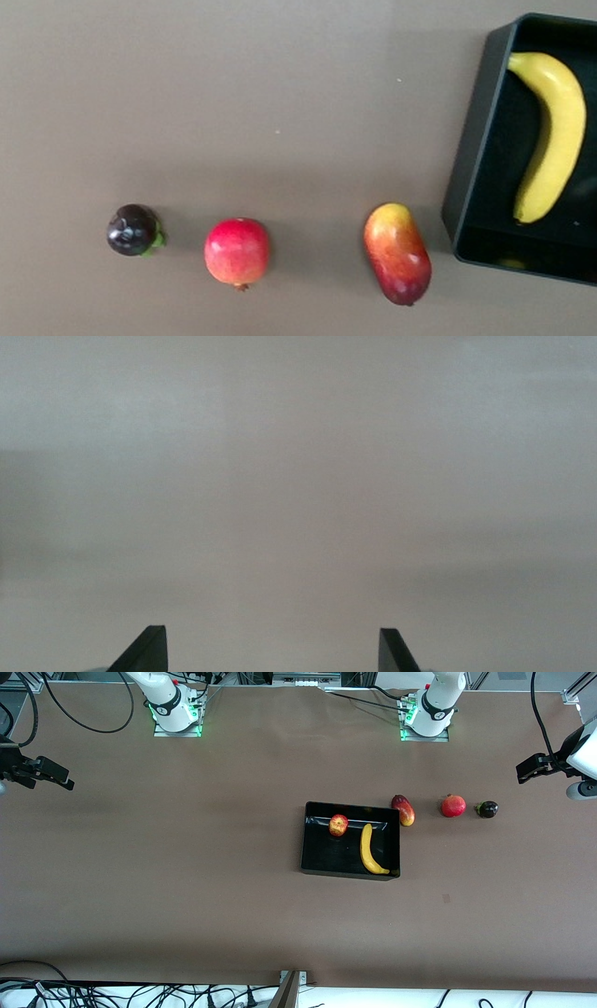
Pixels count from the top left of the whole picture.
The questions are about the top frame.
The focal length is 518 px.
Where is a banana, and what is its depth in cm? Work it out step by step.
Location: (552, 129)
Endpoints: (545, 54), (551, 208)
Span in the image = √((551 - 545)² + (208 - 54)²) = 154 px
True span ≈ 16.3 cm
Distance = focal length × true span / span in the image = 518 × 16.3 / 154 = 54.8 cm
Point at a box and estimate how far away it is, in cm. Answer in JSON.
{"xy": [472, 171], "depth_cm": 51.6}
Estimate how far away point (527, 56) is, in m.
0.53
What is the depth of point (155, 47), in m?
0.61
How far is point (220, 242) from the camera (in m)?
0.59
